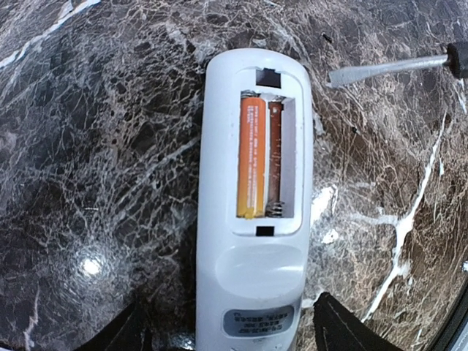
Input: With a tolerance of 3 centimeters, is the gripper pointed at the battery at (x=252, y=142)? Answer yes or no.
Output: No
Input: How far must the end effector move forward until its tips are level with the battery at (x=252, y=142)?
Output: 2.2 centimeters
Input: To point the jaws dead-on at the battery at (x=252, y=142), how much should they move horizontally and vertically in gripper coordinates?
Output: Right by 0.6 centimeters and up by 6.2 centimeters
